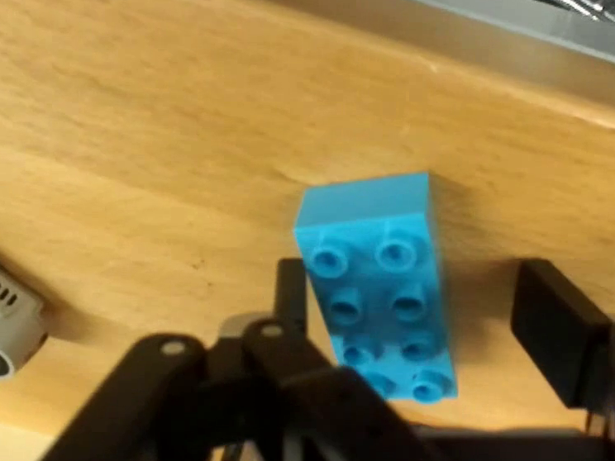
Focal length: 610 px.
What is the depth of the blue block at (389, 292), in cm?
15.6
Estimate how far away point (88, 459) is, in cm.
8.6
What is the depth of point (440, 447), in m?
0.091
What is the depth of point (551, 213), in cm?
15.9
